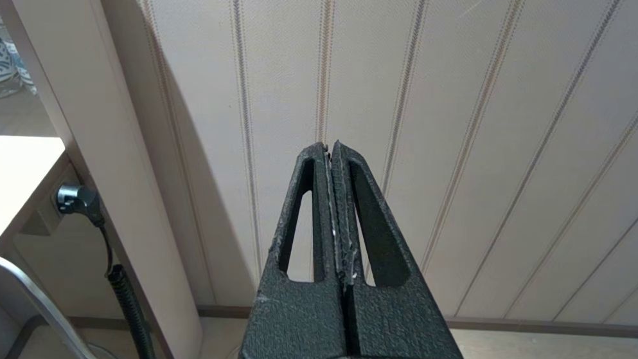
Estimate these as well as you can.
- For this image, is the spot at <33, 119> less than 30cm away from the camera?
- no
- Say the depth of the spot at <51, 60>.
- 39.6cm
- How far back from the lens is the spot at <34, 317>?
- 104.9cm
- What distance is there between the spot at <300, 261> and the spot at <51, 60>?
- 60.8cm
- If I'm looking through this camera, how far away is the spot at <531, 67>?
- 55.3cm
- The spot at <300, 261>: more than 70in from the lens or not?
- no
